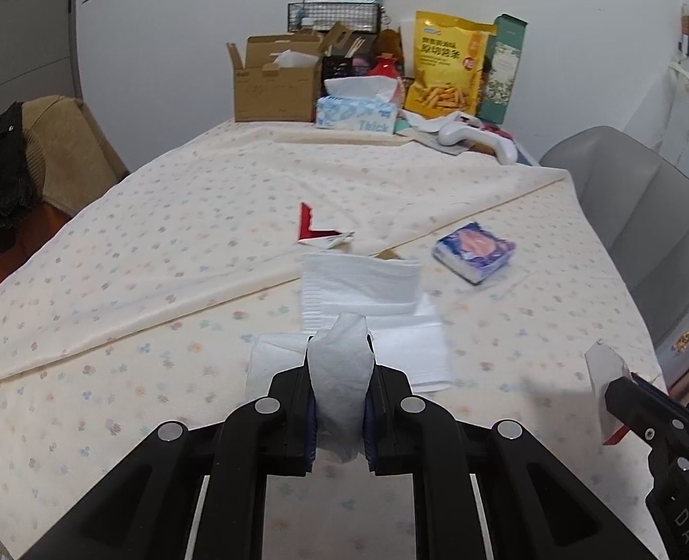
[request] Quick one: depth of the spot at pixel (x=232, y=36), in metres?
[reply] 0.808 metres.
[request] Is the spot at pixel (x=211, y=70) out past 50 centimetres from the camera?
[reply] Yes.
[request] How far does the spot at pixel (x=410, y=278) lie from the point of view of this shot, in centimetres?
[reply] 19.3 centimetres.
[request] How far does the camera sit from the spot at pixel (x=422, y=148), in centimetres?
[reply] 49.6 centimetres.
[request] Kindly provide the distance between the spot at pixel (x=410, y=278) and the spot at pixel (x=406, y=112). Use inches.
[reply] 20.8 inches.
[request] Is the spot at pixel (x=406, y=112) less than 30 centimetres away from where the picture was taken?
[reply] No.
